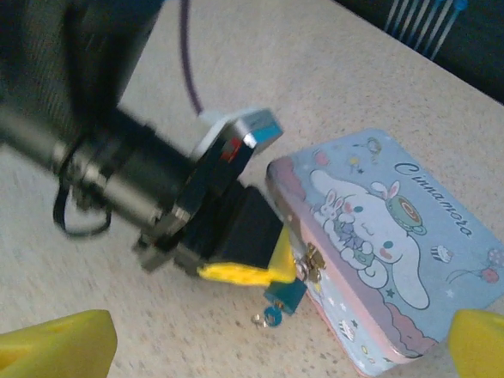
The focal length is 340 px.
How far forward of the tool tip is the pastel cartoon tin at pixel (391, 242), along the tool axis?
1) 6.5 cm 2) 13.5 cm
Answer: 2
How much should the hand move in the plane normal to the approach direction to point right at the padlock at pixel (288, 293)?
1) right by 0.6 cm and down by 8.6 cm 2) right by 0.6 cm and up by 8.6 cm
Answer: 1
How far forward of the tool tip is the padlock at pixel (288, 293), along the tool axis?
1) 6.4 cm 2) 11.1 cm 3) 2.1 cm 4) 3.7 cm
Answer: 2
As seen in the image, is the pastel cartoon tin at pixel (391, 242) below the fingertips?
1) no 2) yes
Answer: 1
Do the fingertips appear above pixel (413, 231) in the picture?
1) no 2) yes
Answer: 1
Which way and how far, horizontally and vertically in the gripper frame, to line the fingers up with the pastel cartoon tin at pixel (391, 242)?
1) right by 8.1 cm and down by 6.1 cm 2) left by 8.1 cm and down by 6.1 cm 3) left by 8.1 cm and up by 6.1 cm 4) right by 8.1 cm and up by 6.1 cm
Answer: 1
